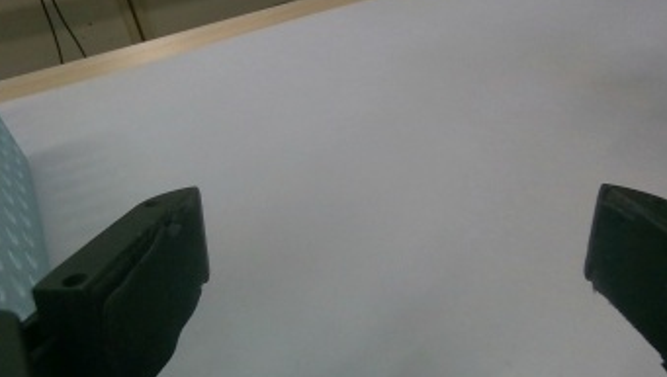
Query: What depth would a depth sensor at the camera report for the spot at pixel x=14, y=272, in centimetres? Just the number.
Result: 16.3
Query: How far is the spot at pixel x=241, y=270 from where the picture was taken, in centimetres? Just the number.
Result: 21.1
Query: the camera and the spot at pixel x=196, y=124 less than 20 cm apart?
Result: no
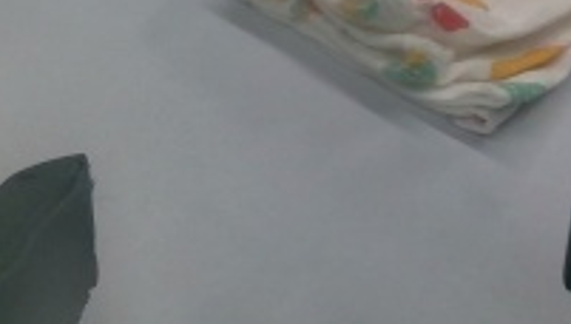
Query: What depth would a depth sensor at the camera report for the spot at pixel x=416, y=240, in centimetres? Just the number.
Result: 16.7
Query: How far is the spot at pixel x=339, y=86 from where the picture was taken, in centimetres? Just the number.
Result: 21.0
Query: the camera and the spot at pixel x=450, y=49 less than 10 cm apart?
Result: no
